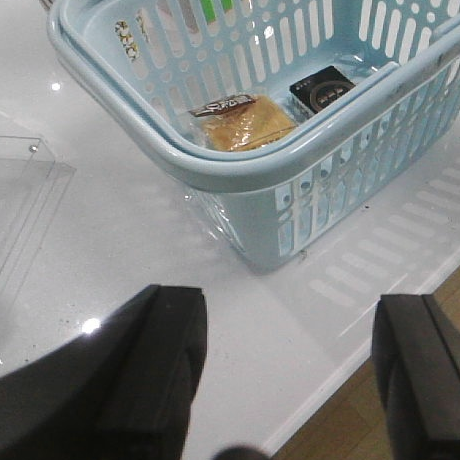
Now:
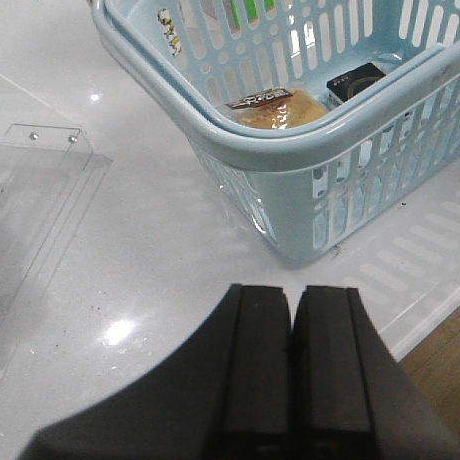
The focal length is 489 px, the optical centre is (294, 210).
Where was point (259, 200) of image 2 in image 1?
[224, 214]
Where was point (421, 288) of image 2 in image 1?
[384, 289]
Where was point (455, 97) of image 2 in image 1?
[411, 108]
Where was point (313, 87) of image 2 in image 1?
[276, 90]
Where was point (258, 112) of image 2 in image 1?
[221, 119]
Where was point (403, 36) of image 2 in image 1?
[363, 38]
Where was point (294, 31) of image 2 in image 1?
[255, 36]
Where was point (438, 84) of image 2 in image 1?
[392, 102]
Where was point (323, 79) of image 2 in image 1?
[286, 82]
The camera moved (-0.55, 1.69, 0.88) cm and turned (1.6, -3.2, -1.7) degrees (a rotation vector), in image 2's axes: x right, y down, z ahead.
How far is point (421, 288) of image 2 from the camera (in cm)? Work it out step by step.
Same point in image 1: (384, 289)
Lens distortion: small
With the camera's turn undone = (384, 289) rotated by (-1.6, 3.2, 1.7) degrees = (410, 307)
Disparity in y = 307 - 288 = 19 px
Pixels from centre = 307 - 210 = 97 px
Depth = (focal length * move down - pixels from centre * move ahead) / disparity = (489 * 1.69 - 97 * 0.88) / 19 = (826.41 - 85.36) / 19 = 741.05 / 19 = 39.0 cm
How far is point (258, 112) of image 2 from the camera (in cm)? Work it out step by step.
Same point in image 1: (221, 119)
Lens distortion: small
With the camera's turn undone = (221, 119) rotated by (-1.6, 3.2, 1.7) degrees = (251, 132)
Disparity in y = 132 - 112 = 20 px
Pixels from centre = 132 - 210 = -78 px
Depth = (focal length * move down - pixels from centre * move ahead) / disparity = (489 * 1.69 - (-78) * 0.88) / 20 = (826.41 - (-68.64)) / 20 = 895.05 / 20 = 44.8 cm
